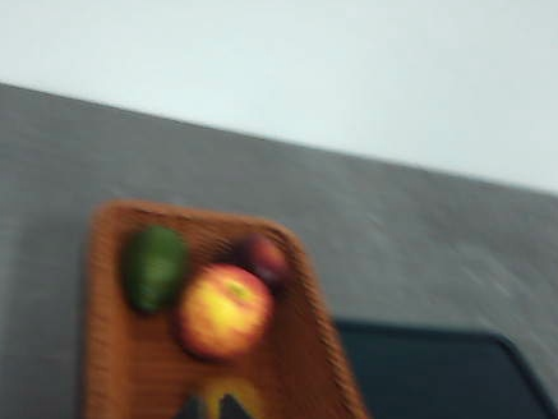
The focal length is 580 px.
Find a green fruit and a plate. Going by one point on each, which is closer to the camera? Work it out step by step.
Green fruit: at (152, 267), depth ≈ 46.1 cm
Plate: at (452, 397), depth ≈ 54.2 cm
Compare the depths: 46.1 < 54.2
Closer: green fruit
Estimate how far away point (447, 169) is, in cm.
92.2
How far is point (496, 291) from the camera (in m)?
0.71
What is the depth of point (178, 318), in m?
0.45
